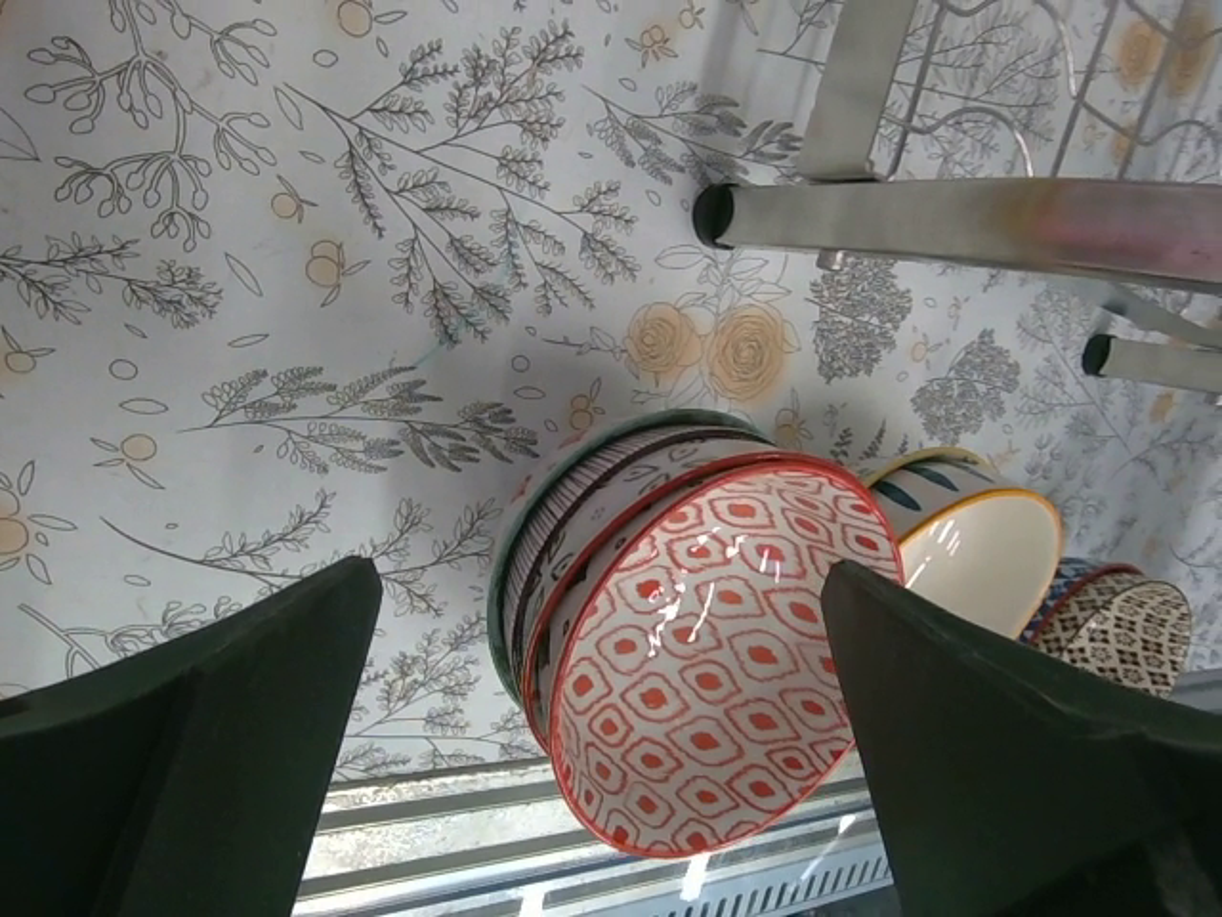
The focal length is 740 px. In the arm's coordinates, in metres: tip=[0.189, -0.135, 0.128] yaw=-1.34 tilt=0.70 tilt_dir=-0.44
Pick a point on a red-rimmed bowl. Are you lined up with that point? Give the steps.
Red-rimmed bowl: pixel (697, 705)
Going straight down, the gripper lands at: (437, 415)
Error right in the picture ≈ 0.062 m
Error up in the picture ≈ -0.092 m
Picture right, in the arm's axes = (cos(yaw), sin(yaw)) = (cos(-1.34), sin(-1.34)) = (0.229, -0.973)
Picture up, in the arm's axes = (-sin(yaw), cos(yaw)) = (0.973, 0.229)
Move = error right × picture right + error up × picture up = 0.062 × (0.229, -0.973) + (-0.092) × (0.973, 0.229) = (-0.075, -0.081) m
Target = tip + move = (0.189, -0.135) + (-0.075, -0.081) = (0.114, -0.216) m
Length of the move = √((-0.075)² + (-0.081)²) = 0.110 m
Lined up (within 0.02 m)? 0.110 ≥ 0.02, so no
